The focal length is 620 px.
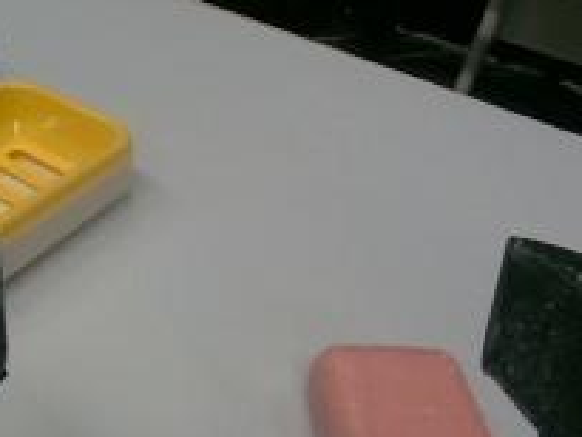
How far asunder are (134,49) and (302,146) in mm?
160

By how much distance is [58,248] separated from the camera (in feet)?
0.900

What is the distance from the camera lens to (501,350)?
0.099m

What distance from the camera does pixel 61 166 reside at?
0.306m

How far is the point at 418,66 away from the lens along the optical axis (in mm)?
1992

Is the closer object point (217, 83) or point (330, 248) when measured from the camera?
point (330, 248)

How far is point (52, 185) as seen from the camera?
9.99 inches

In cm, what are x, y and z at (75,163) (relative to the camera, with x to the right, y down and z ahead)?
(-11.2, -2.9, 30.8)

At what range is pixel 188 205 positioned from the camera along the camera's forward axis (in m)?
0.320

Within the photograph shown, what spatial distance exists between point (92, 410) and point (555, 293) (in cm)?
17.7

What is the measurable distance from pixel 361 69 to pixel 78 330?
12.60 inches

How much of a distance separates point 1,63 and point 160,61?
0.366ft

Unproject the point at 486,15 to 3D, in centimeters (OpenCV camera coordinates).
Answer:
(49.8, -52.8, 174.0)

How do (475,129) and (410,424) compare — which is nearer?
(410,424)

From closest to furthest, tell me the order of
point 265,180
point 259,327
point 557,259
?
point 557,259 → point 259,327 → point 265,180

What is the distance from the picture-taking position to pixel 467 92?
182.9 centimetres

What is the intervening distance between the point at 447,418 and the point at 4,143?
24.8cm

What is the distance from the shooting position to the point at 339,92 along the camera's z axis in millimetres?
451

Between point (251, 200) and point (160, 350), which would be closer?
point (160, 350)

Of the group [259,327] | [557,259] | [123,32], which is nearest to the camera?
[557,259]

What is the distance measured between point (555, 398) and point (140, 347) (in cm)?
18.4

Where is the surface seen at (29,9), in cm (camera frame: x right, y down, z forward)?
(-21.0, -16.9, 47.5)

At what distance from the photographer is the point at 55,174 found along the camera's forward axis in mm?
301
